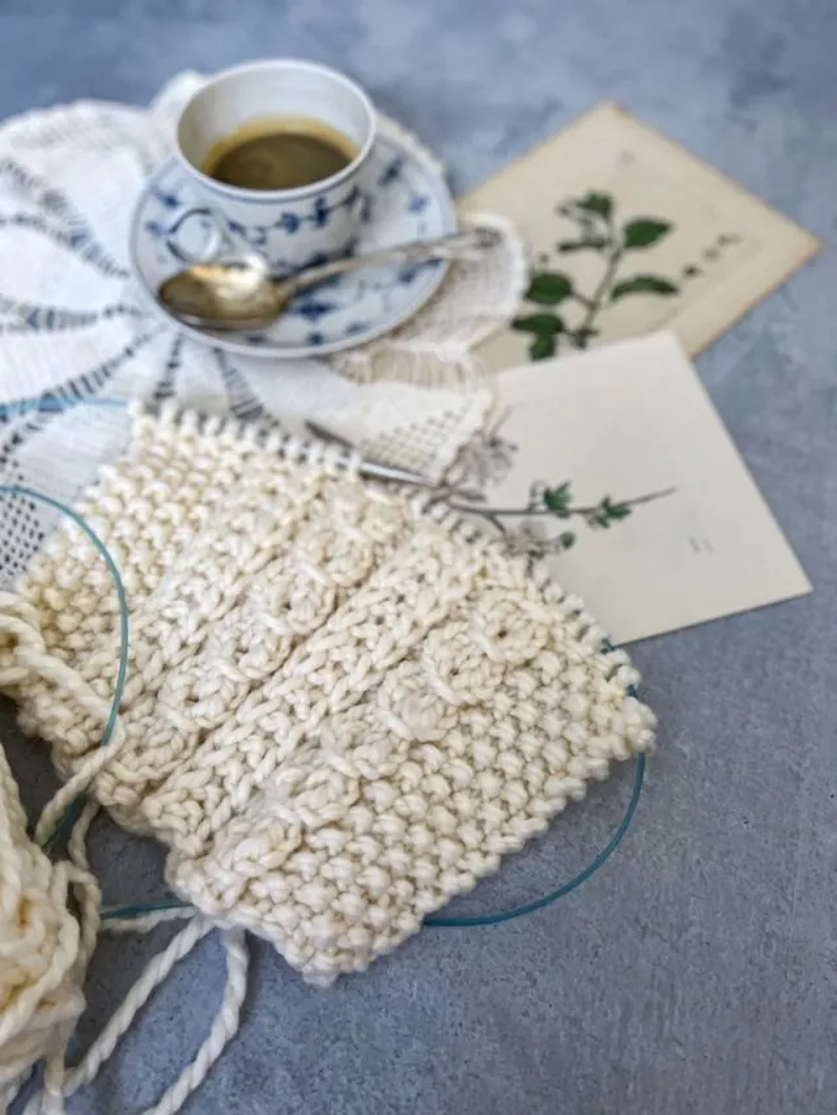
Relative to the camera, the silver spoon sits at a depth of 600mm.
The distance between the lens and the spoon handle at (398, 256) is 609mm.
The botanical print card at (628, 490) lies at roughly 569mm from the camera.
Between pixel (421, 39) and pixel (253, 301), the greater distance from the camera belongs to pixel (421, 39).
